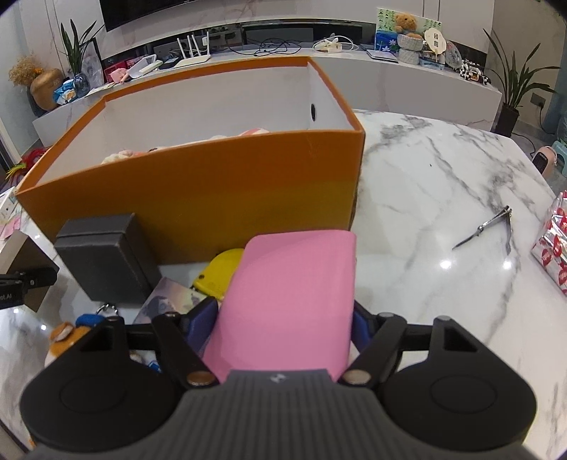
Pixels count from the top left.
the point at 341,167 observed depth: 0.161 m
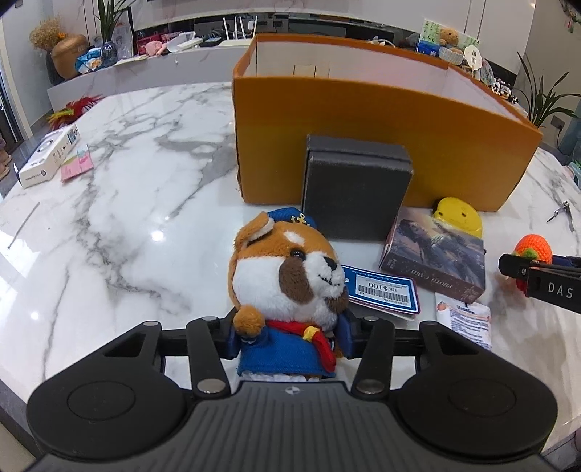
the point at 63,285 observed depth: 0.178 m
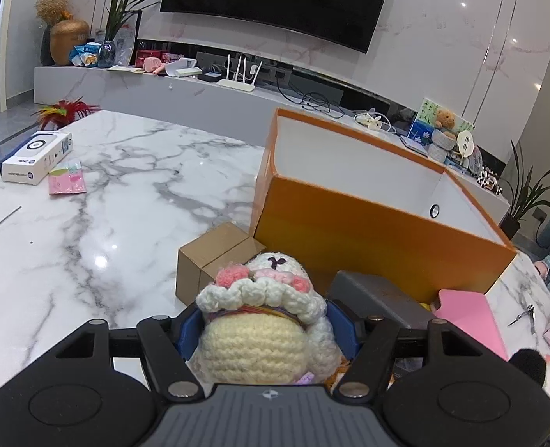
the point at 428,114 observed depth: 1.444 m
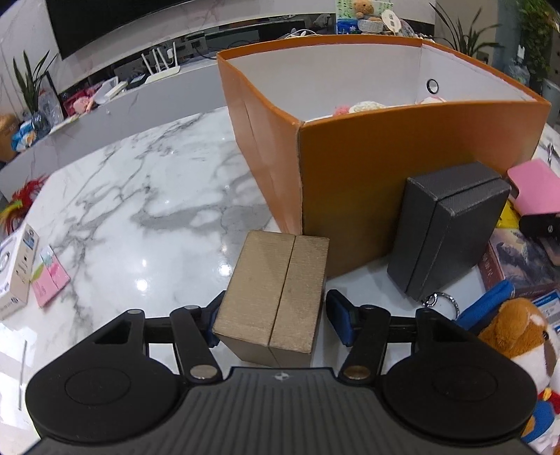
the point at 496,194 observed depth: 0.112 m
